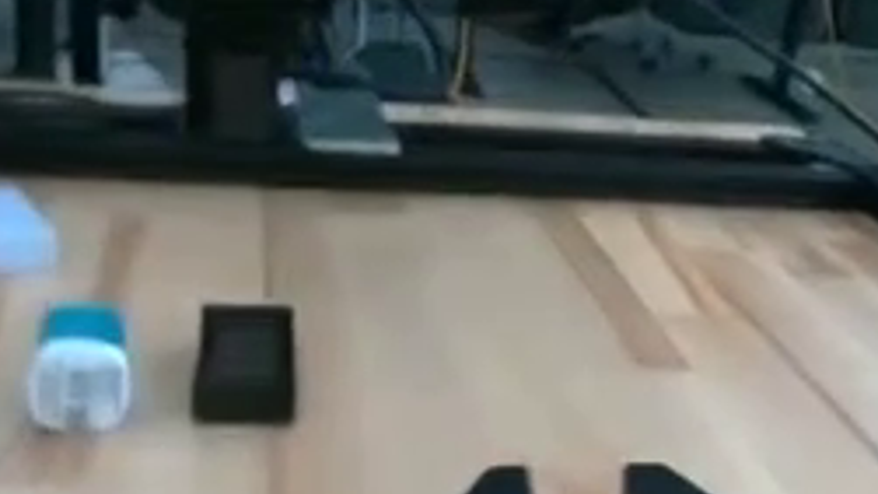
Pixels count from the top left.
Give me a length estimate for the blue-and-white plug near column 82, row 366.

Approximately 0.040 m.

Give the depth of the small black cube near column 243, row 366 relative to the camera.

Approximately 0.388 m.

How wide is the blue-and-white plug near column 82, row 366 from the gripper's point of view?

Approximately 0.028 m.

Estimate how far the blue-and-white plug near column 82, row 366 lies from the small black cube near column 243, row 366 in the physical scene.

Approximately 0.054 m.

